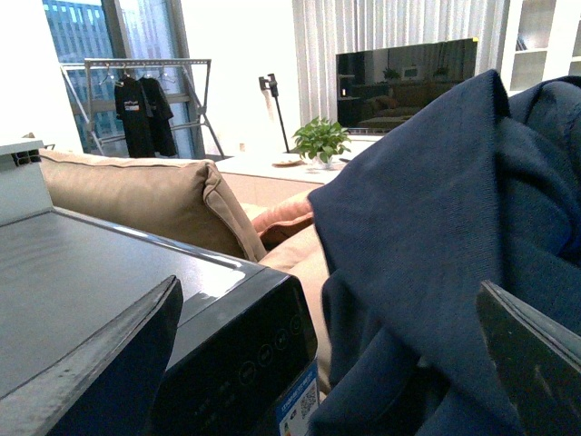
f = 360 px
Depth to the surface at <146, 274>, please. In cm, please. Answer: About 37.5cm from the camera.
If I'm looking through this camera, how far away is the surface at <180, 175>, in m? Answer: I'd estimate 0.712m.
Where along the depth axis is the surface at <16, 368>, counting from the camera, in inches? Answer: Roughly 10.0in.
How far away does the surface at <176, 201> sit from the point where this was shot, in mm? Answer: 709mm.
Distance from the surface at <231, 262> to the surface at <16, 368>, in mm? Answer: The distance is about 192mm.
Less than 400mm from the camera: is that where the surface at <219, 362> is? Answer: yes
